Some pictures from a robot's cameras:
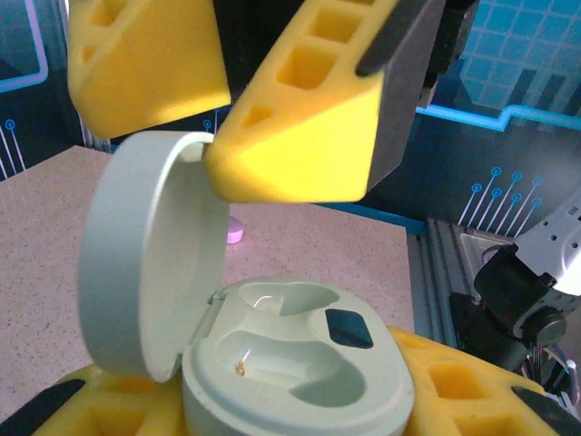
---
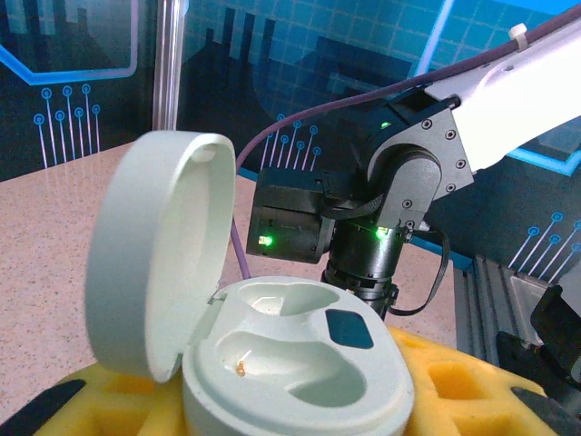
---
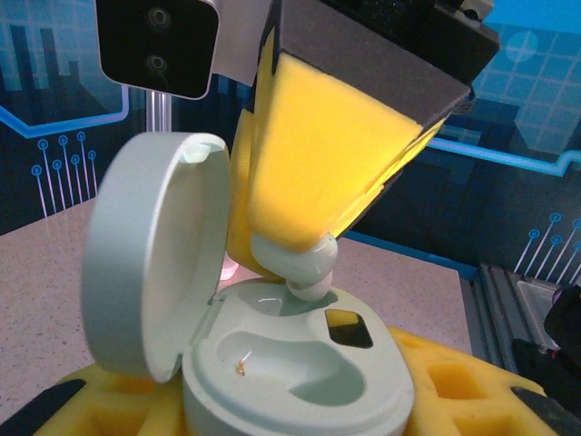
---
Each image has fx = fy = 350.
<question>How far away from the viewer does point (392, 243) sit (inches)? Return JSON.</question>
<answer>{"value_in": 28.4}</answer>
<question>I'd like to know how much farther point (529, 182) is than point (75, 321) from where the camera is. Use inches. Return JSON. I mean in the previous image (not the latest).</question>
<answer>{"value_in": 9.1}</answer>
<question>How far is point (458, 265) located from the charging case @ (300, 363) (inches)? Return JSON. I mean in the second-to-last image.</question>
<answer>{"value_in": 27.6}</answer>
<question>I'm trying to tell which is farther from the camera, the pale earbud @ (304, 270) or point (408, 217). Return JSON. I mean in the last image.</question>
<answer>{"value": "point (408, 217)"}</answer>
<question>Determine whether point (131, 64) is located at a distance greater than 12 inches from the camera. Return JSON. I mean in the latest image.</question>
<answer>{"value": false}</answer>
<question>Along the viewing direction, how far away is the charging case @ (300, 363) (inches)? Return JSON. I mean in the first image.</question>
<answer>{"value_in": 2.4}</answer>
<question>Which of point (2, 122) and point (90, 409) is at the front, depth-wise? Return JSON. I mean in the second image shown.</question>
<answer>{"value": "point (90, 409)"}</answer>
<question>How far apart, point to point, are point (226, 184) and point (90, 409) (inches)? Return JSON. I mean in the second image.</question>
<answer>{"value_in": 2.2}</answer>
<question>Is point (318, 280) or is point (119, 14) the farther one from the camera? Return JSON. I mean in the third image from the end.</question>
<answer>{"value": "point (318, 280)"}</answer>
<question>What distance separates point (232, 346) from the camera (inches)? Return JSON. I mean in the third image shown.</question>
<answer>{"value_in": 2.5}</answer>
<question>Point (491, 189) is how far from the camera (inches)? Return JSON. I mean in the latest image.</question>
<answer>{"value_in": 24.7}</answer>
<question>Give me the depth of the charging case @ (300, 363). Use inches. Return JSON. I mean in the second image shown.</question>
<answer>{"value_in": 2.7}</answer>
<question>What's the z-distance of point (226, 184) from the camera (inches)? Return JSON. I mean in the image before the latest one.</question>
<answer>{"value_in": 3.7}</answer>
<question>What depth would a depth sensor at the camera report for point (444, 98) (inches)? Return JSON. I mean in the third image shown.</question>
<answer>{"value_in": 3.3}</answer>
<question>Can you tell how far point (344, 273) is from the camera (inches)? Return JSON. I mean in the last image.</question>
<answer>{"value_in": 23.1}</answer>
